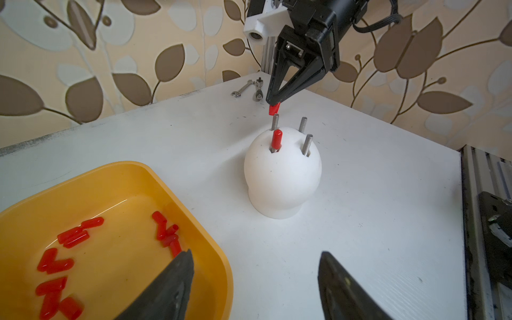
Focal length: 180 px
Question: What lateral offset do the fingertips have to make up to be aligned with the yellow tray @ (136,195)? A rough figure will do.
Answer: left 0.19 metres

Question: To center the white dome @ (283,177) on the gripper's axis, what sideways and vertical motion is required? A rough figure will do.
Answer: right 0.03 metres; down 0.03 metres

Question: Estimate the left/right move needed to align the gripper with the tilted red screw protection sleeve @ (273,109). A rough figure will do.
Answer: right 0.03 metres

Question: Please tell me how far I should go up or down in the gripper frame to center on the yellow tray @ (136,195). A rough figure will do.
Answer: down 0.09 metres

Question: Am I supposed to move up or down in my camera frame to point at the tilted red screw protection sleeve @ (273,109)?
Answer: up

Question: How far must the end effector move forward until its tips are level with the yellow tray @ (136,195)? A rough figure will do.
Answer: 0.17 metres

